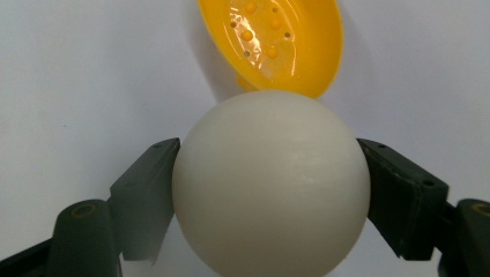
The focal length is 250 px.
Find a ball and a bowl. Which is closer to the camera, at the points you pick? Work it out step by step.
Ball: at (269, 182), depth ≈ 7.1 cm
Bowl: at (272, 39), depth ≈ 16.9 cm
Comparison: 7.1 < 16.9
Closer: ball
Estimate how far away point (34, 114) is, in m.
0.20
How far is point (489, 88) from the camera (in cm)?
19.0
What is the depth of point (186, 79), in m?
0.20
